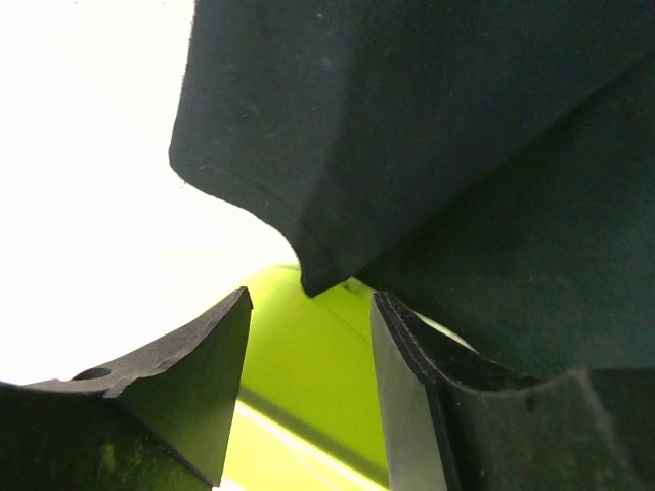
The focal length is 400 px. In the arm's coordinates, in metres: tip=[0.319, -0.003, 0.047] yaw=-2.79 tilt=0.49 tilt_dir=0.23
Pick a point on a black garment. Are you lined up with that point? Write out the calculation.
Black garment: pixel (444, 94)
Where the gripper would land: (342, 258)
Error right in the picture ≈ 0.026 m
Error up in the picture ≈ 0.071 m
Picture right, in the arm's axes = (cos(yaw), sin(yaw)) = (cos(-2.79), sin(-2.79)) = (-0.939, -0.344)
Picture up, in the arm's axes = (-sin(yaw), cos(yaw)) = (0.344, -0.939)
Move = error right × picture right + error up × picture up = 0.026 × (-0.939, -0.344) + 0.071 × (0.344, -0.939) = (0.000, -0.076) m
Target = tip + move = (0.319, -0.003) + (0.000, -0.076) = (0.319, -0.079) m
Distance to move = √(0.000² + (-0.076)²) = 0.076 m
Lined up (within 0.02 m)? 0.076 ≥ 0.02, so no
